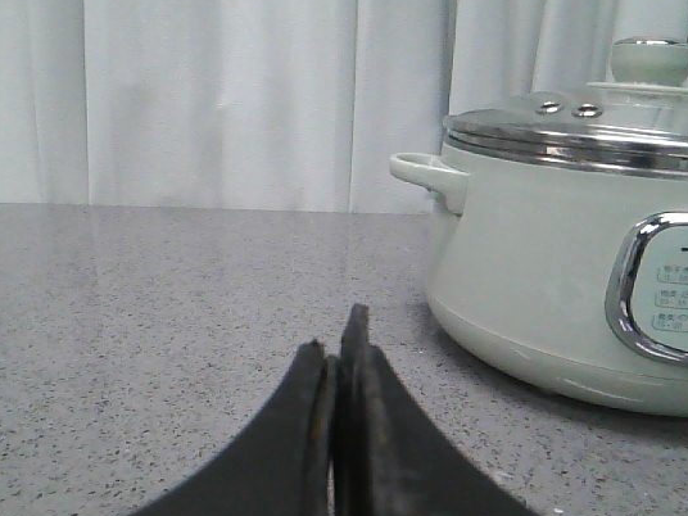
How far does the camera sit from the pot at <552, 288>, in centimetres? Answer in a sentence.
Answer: The distance from the camera to the pot at <552, 288> is 31.8 centimetres.
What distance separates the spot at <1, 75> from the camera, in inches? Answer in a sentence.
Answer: Looking through the camera, the spot at <1, 75> is about 28.0 inches away.
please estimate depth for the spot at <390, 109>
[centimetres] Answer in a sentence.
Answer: Relative to the camera, the spot at <390, 109> sits at a depth of 75.6 centimetres.
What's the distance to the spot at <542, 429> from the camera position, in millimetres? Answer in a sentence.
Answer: Measured from the camera, the spot at <542, 429> is 322 millimetres away.
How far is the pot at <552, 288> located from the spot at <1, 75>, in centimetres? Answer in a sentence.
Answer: The pot at <552, 288> and the spot at <1, 75> are 66.6 centimetres apart.
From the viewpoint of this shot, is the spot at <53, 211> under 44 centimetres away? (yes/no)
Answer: no
